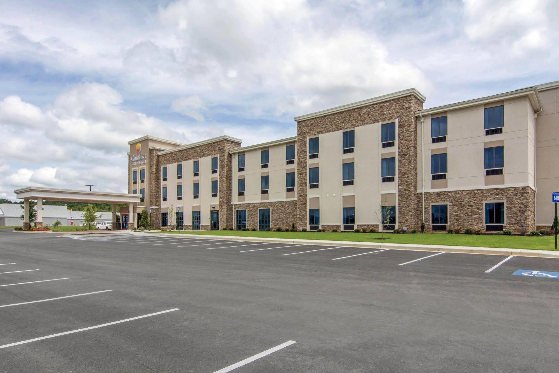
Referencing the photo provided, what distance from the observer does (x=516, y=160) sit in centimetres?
2528

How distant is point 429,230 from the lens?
28.9 m

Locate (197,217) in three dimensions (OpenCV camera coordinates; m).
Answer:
(-11.18, 4.23, 47.69)

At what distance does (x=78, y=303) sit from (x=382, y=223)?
23460 millimetres

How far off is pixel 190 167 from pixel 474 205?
35.6 meters

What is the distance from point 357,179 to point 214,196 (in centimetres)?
2044

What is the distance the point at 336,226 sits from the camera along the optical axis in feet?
110

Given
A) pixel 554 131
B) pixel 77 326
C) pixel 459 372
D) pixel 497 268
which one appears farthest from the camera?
pixel 554 131

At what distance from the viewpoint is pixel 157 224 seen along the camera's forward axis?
53656 mm

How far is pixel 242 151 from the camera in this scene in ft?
143

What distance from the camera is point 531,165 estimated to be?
85.7ft

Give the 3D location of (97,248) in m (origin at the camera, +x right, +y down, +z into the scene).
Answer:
(-11.14, 3.81, 21.31)

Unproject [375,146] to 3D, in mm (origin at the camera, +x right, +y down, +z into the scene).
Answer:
(8602, -3559, 31312)

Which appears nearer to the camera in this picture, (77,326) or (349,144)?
(77,326)

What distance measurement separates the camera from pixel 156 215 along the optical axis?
53.8 metres

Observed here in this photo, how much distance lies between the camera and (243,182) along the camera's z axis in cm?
4359

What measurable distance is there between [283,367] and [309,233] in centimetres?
2900

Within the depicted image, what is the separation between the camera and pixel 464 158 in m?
27.6

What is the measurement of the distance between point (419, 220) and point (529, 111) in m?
11.3

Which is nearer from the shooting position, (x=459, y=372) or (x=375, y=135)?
(x=459, y=372)

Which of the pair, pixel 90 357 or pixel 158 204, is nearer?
pixel 90 357

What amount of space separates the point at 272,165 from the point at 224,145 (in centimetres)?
808

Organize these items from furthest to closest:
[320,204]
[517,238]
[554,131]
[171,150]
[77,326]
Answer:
[171,150], [320,204], [554,131], [517,238], [77,326]
